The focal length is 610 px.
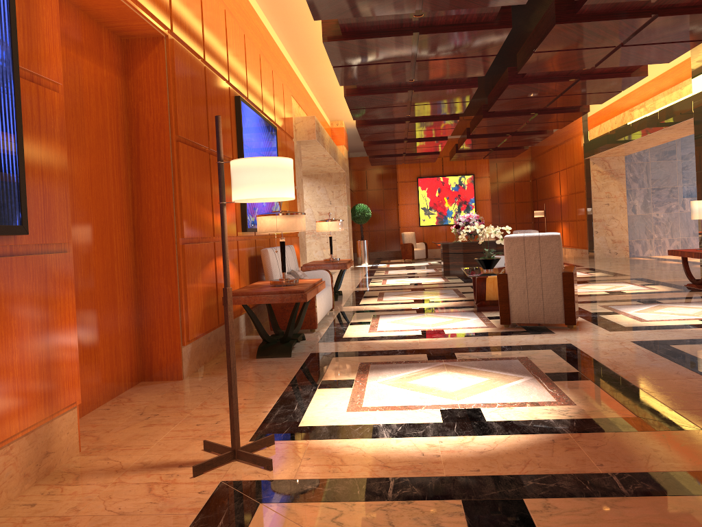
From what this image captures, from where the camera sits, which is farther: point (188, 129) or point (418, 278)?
point (418, 278)

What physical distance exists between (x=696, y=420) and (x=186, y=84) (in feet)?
13.9

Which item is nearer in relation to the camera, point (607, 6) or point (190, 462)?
point (190, 462)

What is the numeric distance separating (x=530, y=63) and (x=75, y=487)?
771cm

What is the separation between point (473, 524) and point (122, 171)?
3.54 m

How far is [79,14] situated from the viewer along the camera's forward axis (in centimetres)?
403

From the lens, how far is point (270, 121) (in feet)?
27.7

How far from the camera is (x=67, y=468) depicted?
2938 mm

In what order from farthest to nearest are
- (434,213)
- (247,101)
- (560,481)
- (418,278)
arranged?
(434,213), (418,278), (247,101), (560,481)

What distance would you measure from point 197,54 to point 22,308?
3.28 metres

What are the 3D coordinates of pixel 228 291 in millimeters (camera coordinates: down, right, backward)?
(253, -587, -2913)

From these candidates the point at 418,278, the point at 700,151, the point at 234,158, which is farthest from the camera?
the point at 418,278

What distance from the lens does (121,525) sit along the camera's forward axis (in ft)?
7.57

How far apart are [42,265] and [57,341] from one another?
0.38 metres

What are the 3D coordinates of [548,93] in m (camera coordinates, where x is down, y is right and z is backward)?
(-2.51, 3.40, -10.49)

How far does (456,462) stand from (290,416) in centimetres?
118

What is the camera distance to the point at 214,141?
223 inches

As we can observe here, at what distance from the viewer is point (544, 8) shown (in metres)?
8.82

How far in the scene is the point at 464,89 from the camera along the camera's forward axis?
985 cm

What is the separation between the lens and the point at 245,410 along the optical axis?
12.3 ft

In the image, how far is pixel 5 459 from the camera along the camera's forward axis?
2.57m

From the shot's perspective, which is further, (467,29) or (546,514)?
(467,29)

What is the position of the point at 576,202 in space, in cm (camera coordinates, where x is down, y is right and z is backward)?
(-106, 657, -1771)
